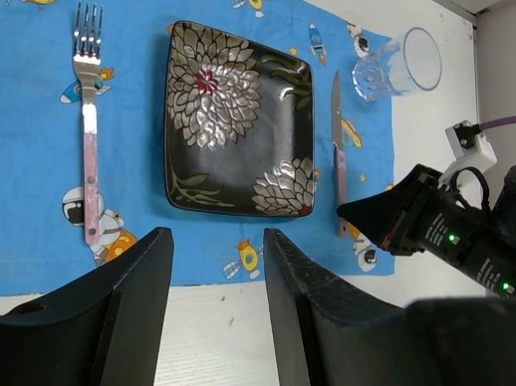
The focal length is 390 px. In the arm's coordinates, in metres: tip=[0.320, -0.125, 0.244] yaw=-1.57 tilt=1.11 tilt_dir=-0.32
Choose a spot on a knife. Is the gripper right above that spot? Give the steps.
Knife: pixel (338, 134)
Going straight down, the gripper lands at: (87, 241)
Offset right in the image ~ 0.313 m
Offset up in the image ~ 0.139 m
Image right, in the arm's axes = (cos(yaw), sin(yaw)) = (cos(-1.57), sin(-1.57)) = (0.001, -1.000)
Image up, in the arm's axes = (-sin(yaw), cos(yaw)) = (1.000, 0.001)
Move = offset right * image right + offset up * image up = 0.313 * (0.001, -1.000) + 0.139 * (1.000, 0.001) = (0.139, -0.313) m
Target = tip + move = (0.320, -0.125) + (0.139, -0.313) = (0.459, -0.438) m
Distance to move = sqrt(0.139**2 + (-0.313)**2) = 0.342 m
Lined up (within 0.02 m)? 0.342 >= 0.02, so no
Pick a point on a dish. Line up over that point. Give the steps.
Dish: pixel (238, 126)
Going straight down, the gripper lands at: (87, 241)
Offset right in the image ~ 0.154 m
Offset up in the image ~ 0.125 m
Image right, in the arm's axes = (cos(yaw), sin(yaw)) = (cos(-1.57), sin(-1.57)) = (0.001, -1.000)
Image up, in the arm's axes = (-sin(yaw), cos(yaw)) = (1.000, 0.001)
Move = offset right * image right + offset up * image up = 0.154 * (0.001, -1.000) + 0.125 * (1.000, 0.001) = (0.125, -0.154) m
Target = tip + move = (0.320, -0.125) + (0.125, -0.154) = (0.445, -0.279) m
Distance to move = sqrt(0.125**2 + (-0.154)**2) = 0.198 m
Lined up to begin with (within 0.02 m)? 0.198 >= 0.02, so no
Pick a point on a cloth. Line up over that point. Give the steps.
Cloth: pixel (3, 236)
Going straight down, the gripper lands at: (87, 241)
Offset right in the image ~ -0.064 m
Offset up in the image ~ 0.004 m
Image right, in the arm's axes = (cos(yaw), sin(yaw)) = (cos(-1.57), sin(-1.57)) = (0.001, -1.000)
Image up, in the arm's axes = (-sin(yaw), cos(yaw)) = (1.000, 0.001)
Move = offset right * image right + offset up * image up = -0.064 * (0.001, -1.000) + 0.004 * (1.000, 0.001) = (0.004, 0.064) m
Target = tip + move = (0.320, -0.125) + (0.004, 0.064) = (0.324, -0.061) m
Distance to move = sqrt(0.004**2 + 0.064**2) = 0.064 m
Lined up to begin with (within 0.02 m)? 0.064 >= 0.02, so no
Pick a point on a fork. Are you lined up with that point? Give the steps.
Fork: pixel (87, 38)
Going straight down, the gripper lands at: (87, 241)
Offset right in the image ~ -0.009 m
Offset up in the image ~ 0.184 m
Image right, in the arm's axes = (cos(yaw), sin(yaw)) = (cos(-1.57), sin(-1.57)) = (0.001, -1.000)
Image up, in the arm's axes = (-sin(yaw), cos(yaw)) = (1.000, 0.001)
Move = offset right * image right + offset up * image up = -0.009 * (0.001, -1.000) + 0.184 * (1.000, 0.001) = (0.184, 0.009) m
Target = tip + move = (0.320, -0.125) + (0.184, 0.009) = (0.504, -0.116) m
Distance to move = sqrt(0.184**2 + 0.009**2) = 0.184 m
Lined up (within 0.02 m)? 0.184 >= 0.02, so no
